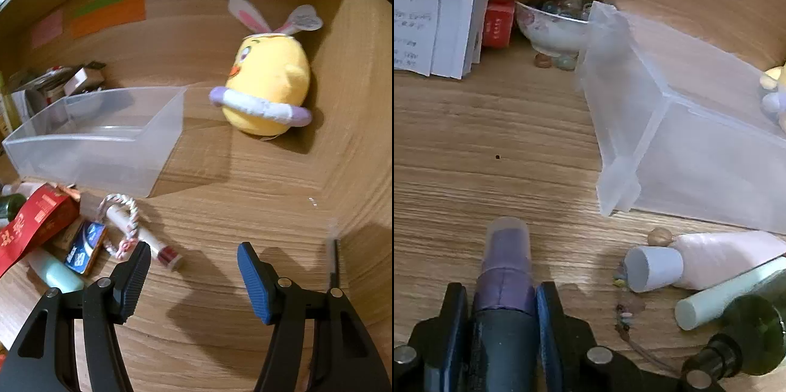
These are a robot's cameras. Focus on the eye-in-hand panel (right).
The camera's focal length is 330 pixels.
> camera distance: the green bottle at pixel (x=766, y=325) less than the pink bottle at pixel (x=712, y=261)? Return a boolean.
True
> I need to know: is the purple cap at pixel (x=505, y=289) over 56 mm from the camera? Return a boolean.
True
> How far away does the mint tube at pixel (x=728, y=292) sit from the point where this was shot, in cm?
15.8
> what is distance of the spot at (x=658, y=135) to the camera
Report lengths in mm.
147
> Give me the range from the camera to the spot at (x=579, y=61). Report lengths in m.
0.275
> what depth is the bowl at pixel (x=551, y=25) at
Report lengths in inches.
10.7
